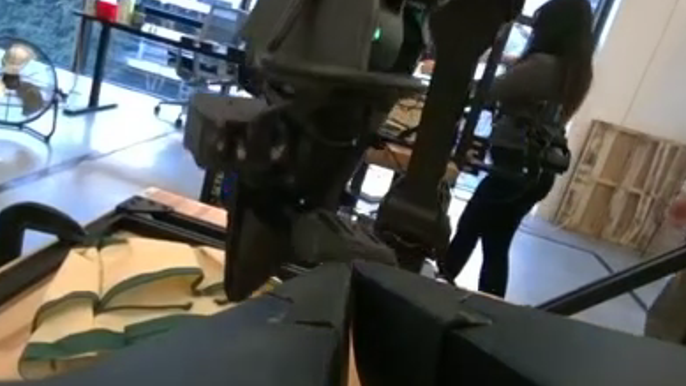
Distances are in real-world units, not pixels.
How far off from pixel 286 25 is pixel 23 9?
17.050 feet

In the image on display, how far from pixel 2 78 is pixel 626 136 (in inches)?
182.44

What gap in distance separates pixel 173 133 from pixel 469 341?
16.051 ft

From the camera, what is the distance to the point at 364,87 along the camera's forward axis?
0.313 meters

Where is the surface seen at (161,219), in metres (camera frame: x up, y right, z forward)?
(-0.037, -0.253, 0.775)

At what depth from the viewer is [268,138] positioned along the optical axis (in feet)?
1.043

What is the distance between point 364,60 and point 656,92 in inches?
188.36

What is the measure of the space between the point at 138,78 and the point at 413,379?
5.128 meters

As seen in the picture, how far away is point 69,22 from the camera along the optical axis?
452.3cm

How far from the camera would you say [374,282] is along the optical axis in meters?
0.088

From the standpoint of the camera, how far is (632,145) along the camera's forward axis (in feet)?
15.511

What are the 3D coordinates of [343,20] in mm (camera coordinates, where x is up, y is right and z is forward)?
(89, -1, 294)

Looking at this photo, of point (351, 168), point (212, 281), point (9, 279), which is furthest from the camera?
point (9, 279)

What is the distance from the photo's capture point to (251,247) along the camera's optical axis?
35.8cm

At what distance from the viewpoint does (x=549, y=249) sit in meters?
4.440

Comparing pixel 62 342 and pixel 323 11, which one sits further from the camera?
pixel 62 342

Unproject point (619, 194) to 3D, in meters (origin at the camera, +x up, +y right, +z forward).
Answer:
(-0.014, 2.245, 4.829)

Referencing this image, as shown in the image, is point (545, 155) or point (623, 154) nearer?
point (545, 155)

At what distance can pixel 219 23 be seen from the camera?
441.2 centimetres

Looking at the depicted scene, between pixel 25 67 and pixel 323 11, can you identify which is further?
pixel 25 67

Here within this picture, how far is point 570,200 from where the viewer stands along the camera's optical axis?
16.123 ft

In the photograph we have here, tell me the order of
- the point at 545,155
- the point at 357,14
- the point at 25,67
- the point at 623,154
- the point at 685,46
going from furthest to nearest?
the point at 623,154
the point at 685,46
the point at 25,67
the point at 545,155
the point at 357,14

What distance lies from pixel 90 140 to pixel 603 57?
12.590 ft
